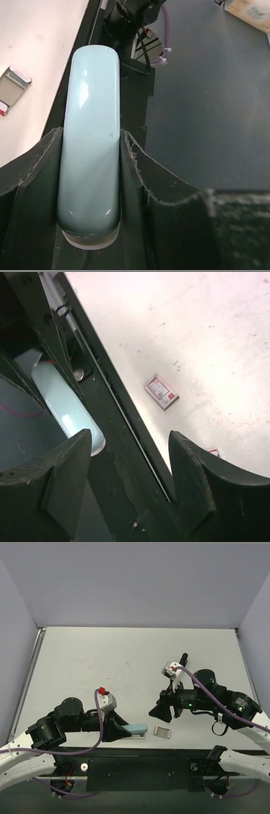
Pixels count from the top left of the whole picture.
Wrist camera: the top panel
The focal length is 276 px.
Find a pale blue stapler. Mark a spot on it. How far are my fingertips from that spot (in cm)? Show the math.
Where the fingertips would meet: at (90, 136), depth: about 14.9 cm
Pale blue stapler: at (91, 96), depth: about 14.2 cm
Ahead = object depth - fingertip depth = 14.2 - 14.9 = -0.7 cm
Right of the fingertips: about 0.1 cm
Down from the fingertips: about -2.2 cm
Straight-line distance = sqrt(ahead^2 + right^2 + down^2) = sqrt((-0.7)^2 + 0.1^2 + (-2.2)^2) = 2.3 cm
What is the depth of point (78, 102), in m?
0.140
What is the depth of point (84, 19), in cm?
52.0
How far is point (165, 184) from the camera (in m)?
0.076
